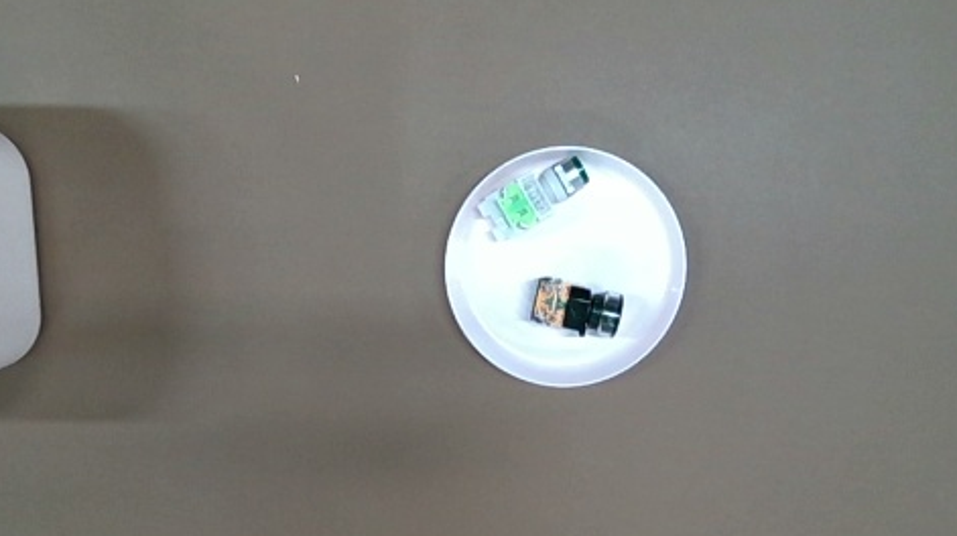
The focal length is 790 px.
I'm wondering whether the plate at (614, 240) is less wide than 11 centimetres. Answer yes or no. No
